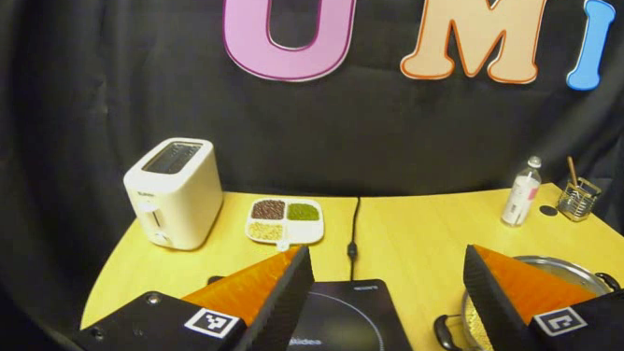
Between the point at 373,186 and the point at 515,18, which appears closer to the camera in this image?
the point at 515,18

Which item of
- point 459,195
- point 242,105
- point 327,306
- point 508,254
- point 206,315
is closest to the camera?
point 206,315

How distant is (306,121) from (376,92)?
0.166 meters

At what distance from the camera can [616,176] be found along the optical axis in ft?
2.173

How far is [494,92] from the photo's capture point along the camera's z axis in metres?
0.543

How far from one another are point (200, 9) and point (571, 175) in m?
0.976

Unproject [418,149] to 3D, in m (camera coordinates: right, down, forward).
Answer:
(0.243, -0.064, 0.654)

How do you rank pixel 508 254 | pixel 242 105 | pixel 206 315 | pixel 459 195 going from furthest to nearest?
pixel 459 195 > pixel 242 105 > pixel 508 254 > pixel 206 315

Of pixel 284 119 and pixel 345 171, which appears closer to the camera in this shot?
pixel 284 119

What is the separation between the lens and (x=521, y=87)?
526mm

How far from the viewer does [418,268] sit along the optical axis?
50.3 cm

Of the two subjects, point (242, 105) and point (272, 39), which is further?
point (242, 105)

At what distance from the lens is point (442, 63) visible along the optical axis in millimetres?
511

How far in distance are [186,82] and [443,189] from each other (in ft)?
2.283

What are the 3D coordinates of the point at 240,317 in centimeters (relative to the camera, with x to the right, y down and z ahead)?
(-2.9, 5.8, 9.4)

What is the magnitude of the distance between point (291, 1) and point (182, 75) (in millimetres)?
304

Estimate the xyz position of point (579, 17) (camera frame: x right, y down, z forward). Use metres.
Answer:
(0.615, -0.400, 0.387)

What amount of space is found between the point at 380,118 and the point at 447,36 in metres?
0.242

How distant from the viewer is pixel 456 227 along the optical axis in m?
0.596

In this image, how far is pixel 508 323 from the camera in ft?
0.246

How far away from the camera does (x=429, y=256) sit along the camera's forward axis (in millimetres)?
528

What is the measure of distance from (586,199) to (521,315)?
27.57 inches

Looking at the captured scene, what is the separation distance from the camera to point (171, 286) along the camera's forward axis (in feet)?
1.484
